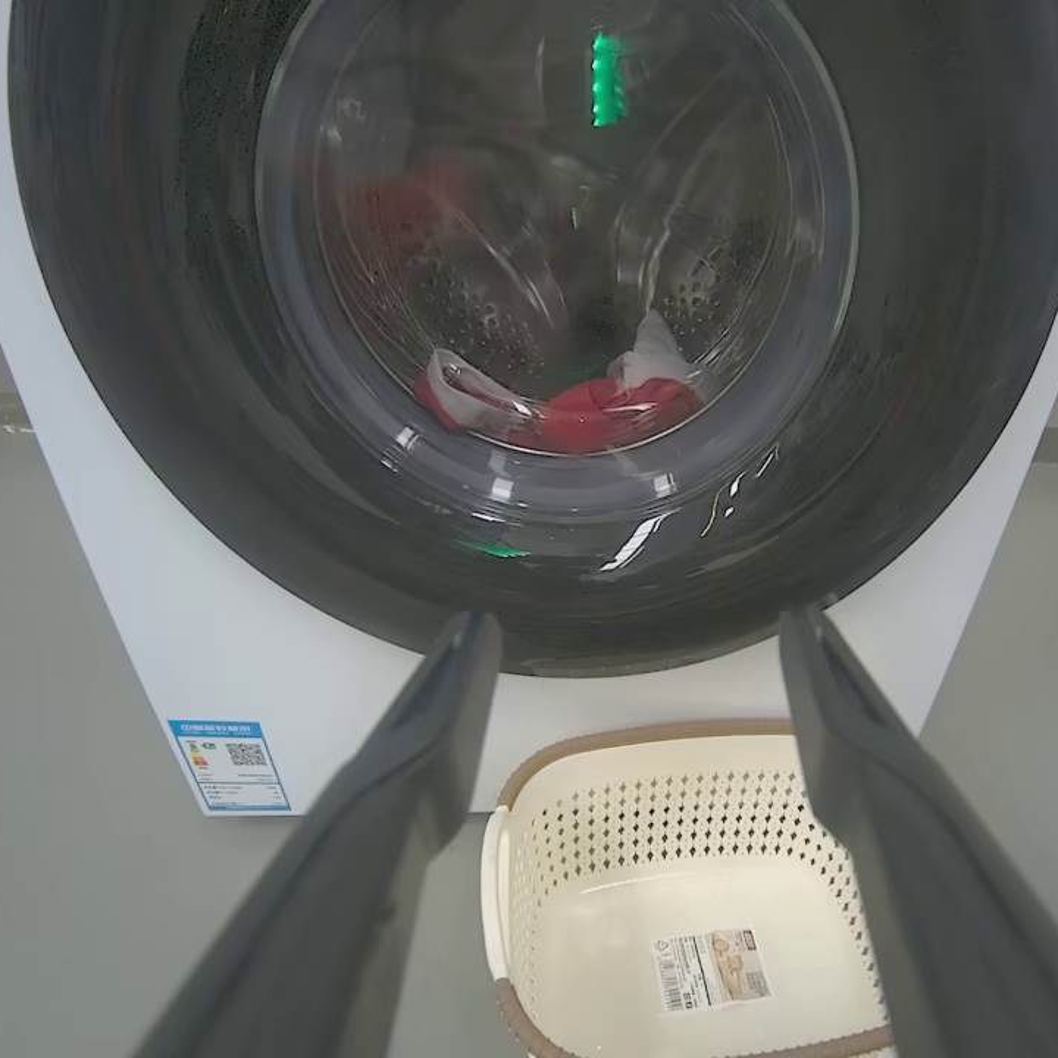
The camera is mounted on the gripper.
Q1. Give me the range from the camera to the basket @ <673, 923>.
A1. about 56.3 cm

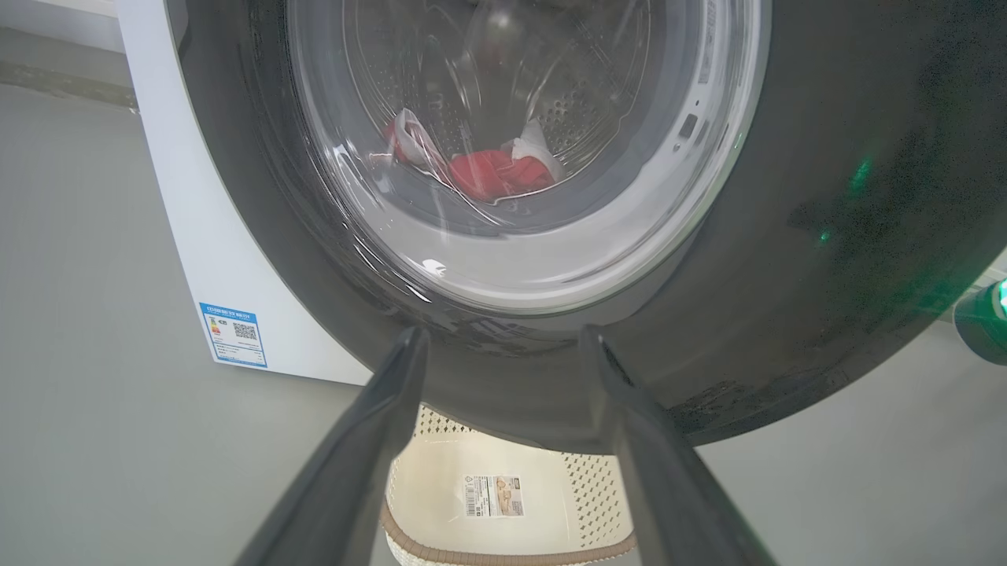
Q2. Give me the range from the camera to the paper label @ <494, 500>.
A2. about 51.0 cm

